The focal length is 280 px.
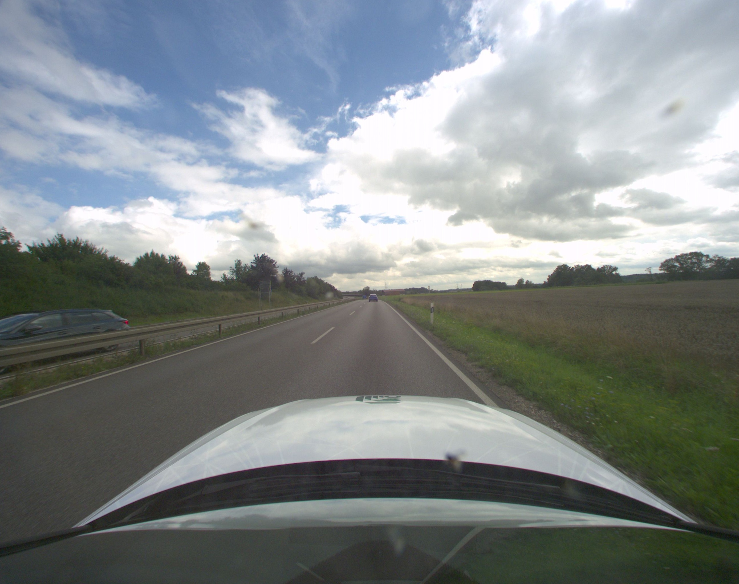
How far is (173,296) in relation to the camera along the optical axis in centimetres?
3614

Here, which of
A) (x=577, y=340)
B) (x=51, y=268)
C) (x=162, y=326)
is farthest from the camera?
(x=51, y=268)

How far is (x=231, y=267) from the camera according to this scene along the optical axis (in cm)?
6466

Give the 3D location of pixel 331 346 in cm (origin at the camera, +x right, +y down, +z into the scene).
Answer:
(-126, 161, 798)

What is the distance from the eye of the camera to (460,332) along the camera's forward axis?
948cm

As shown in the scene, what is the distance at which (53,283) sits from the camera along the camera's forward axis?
24.6 m

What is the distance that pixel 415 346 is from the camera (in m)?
7.71

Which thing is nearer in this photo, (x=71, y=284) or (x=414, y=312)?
(x=414, y=312)

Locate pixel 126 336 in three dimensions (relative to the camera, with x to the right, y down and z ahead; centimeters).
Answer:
(-659, 121, 733)

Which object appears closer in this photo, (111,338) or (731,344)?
(731,344)

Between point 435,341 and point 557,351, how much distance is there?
3303 mm

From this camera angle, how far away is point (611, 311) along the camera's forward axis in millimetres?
12460

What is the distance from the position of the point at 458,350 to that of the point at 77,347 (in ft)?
28.8

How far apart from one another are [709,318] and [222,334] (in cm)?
1795

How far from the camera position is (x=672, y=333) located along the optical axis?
7.12 m

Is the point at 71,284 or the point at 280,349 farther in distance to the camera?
the point at 71,284

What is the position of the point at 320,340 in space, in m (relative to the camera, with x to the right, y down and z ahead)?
(-1.79, 1.64, 9.23)

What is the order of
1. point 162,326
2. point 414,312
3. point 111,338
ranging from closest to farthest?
point 111,338 → point 162,326 → point 414,312

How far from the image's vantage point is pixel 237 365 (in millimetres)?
6183

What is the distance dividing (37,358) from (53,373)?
89cm

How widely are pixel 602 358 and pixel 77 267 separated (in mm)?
41894

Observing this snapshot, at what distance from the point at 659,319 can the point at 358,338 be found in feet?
33.2

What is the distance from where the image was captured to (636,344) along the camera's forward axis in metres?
6.23
